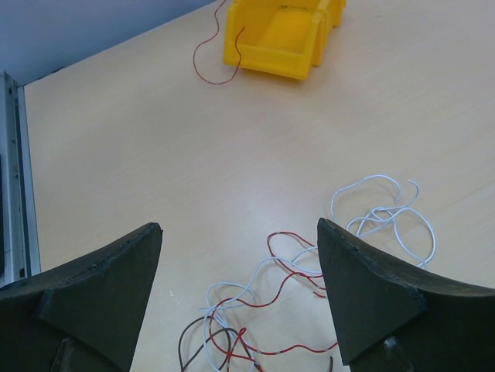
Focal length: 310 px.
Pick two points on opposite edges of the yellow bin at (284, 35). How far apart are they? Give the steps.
Real size: about 12.9 cm
Opposite edges: (225, 39), (326, 39)
Size in pixels = 326 - 225 = 101 px
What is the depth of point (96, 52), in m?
0.567
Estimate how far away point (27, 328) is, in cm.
6.0
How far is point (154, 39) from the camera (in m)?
0.514
